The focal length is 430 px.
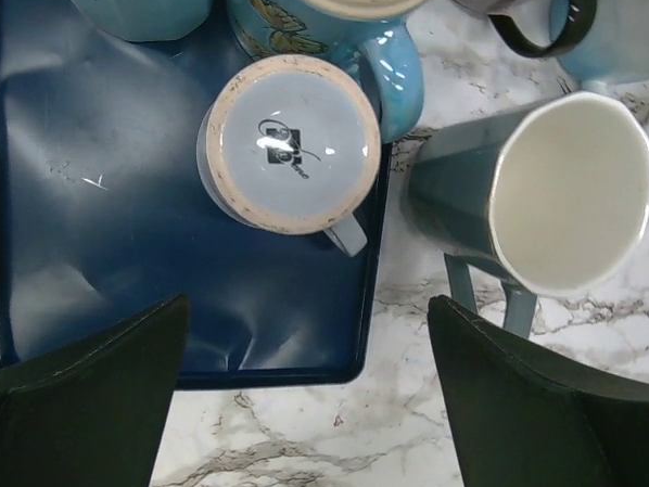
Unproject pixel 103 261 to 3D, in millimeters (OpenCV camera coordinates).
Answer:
(-124, 10, 238)

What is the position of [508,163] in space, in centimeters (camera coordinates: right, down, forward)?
(8.0, -3.5, 18.4)

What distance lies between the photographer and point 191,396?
10.46 inches

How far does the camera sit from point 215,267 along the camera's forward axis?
0.253 metres

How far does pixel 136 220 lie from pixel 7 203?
0.064m

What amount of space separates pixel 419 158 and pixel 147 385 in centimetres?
18.2

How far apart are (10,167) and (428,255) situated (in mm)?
248

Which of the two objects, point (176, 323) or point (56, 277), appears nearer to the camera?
point (176, 323)

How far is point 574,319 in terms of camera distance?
1.068 feet

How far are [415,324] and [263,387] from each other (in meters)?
0.111

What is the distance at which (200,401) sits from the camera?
268mm

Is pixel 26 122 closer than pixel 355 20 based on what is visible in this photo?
No

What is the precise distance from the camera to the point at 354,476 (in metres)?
0.304

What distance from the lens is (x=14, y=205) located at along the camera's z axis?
223 millimetres

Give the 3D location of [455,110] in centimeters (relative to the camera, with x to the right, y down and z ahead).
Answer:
(8.4, -8.6, 27.4)

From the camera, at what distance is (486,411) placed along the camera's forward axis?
0.317 feet

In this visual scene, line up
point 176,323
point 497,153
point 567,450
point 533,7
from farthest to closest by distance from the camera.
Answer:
point 533,7 > point 497,153 > point 176,323 > point 567,450

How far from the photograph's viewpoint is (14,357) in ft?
0.768

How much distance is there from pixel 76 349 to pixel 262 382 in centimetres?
18.2

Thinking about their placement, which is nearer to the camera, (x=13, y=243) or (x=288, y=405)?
(x=13, y=243)

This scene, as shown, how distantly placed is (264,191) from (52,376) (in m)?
0.099

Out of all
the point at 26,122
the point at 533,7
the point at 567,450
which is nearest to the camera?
the point at 567,450

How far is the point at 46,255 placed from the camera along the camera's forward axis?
0.230 m
